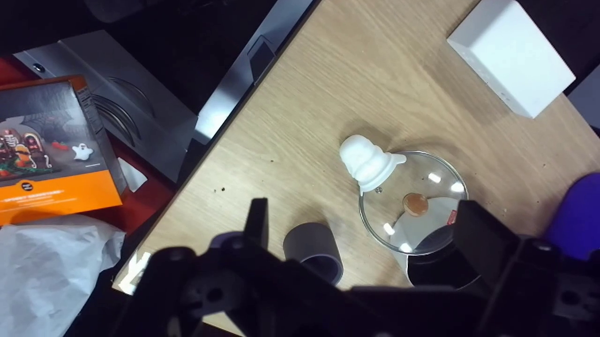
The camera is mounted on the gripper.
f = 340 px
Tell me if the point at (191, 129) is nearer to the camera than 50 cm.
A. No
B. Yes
A. No
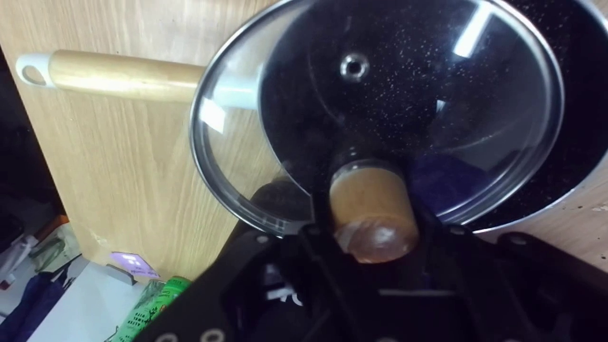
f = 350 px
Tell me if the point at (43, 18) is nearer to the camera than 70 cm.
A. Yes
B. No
A. Yes
